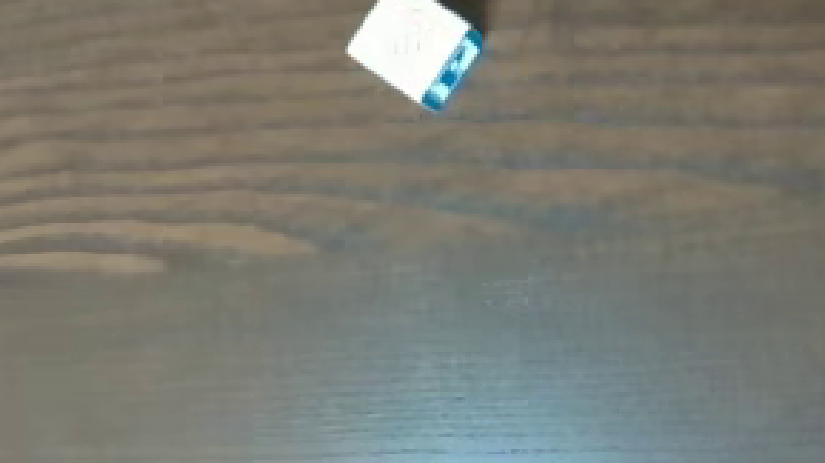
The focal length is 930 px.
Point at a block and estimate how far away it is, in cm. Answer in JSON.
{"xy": [415, 44], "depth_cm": 29.6}
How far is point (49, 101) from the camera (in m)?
0.359
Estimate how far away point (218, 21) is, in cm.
34.4
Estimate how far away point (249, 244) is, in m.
0.341
